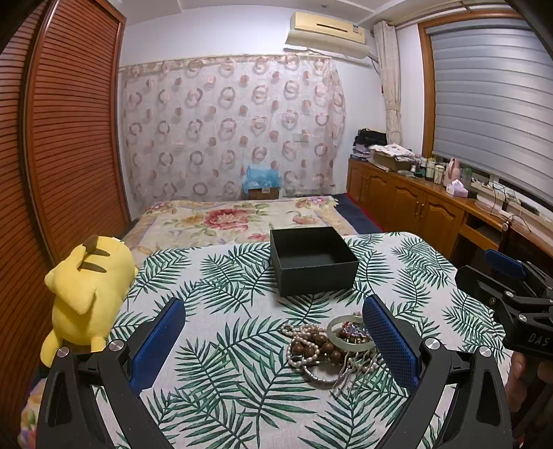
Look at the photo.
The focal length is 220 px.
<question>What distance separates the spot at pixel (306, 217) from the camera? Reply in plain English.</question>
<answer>The depth is 1.36 metres.</answer>
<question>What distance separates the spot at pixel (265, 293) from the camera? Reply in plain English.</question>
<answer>The depth is 0.34 metres.</answer>
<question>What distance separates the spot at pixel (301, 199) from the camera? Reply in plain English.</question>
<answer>The depth is 1.59 metres.</answer>
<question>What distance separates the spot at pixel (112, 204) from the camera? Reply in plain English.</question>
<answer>The depth is 1.00 metres.</answer>
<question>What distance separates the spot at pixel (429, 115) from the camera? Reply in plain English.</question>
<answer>The depth is 1.50 metres.</answer>
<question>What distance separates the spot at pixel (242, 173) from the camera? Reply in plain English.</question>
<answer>The depth is 2.19 metres.</answer>
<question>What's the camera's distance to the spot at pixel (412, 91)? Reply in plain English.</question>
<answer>The camera is 1.61 metres from the spot at pixel (412, 91).</answer>
